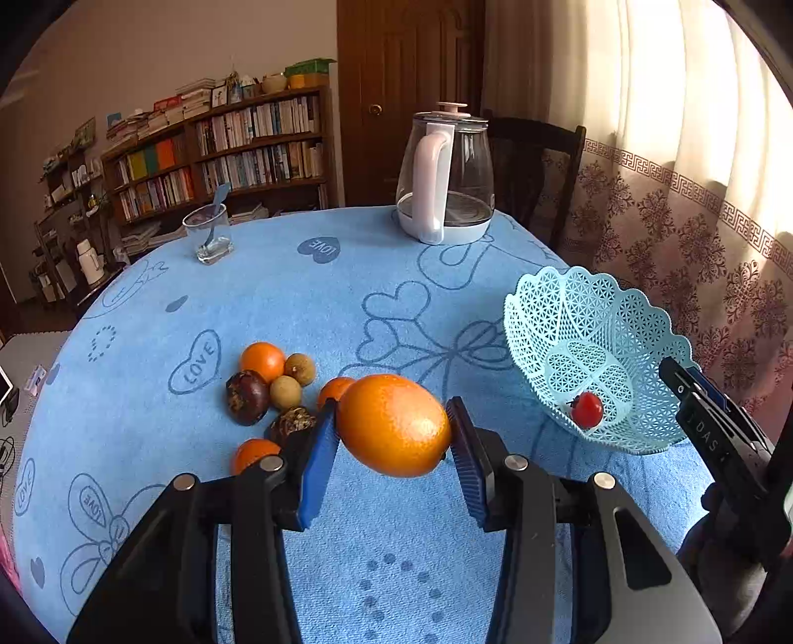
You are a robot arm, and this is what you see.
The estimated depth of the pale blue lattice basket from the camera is 0.29 metres.
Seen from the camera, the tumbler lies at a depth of 0.38 metres.
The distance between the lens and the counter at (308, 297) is 0.33 metres.
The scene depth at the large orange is 0.10 metres.
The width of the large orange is 0.04 metres.
